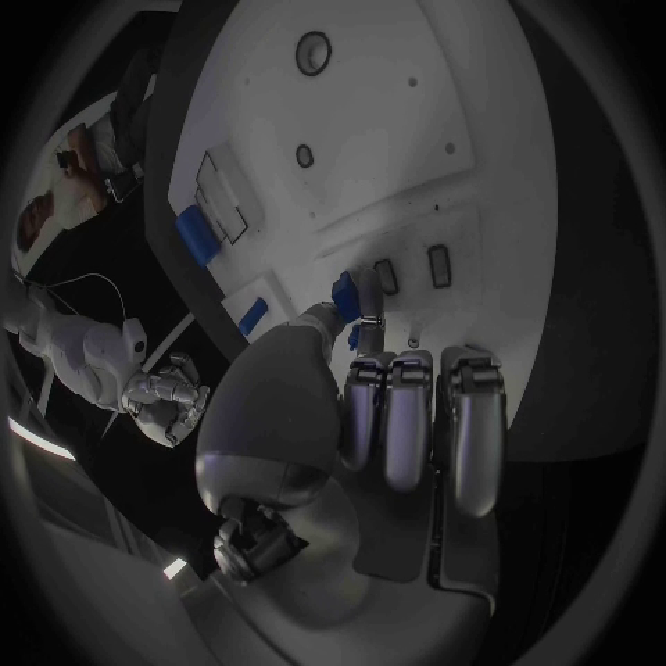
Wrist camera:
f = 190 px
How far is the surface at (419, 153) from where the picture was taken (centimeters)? 7 cm
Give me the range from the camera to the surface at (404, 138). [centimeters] 7 cm
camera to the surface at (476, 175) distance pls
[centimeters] 7 cm
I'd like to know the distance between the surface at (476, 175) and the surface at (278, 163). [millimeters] 122 mm
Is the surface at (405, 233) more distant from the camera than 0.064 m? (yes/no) yes
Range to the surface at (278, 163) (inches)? 4 in
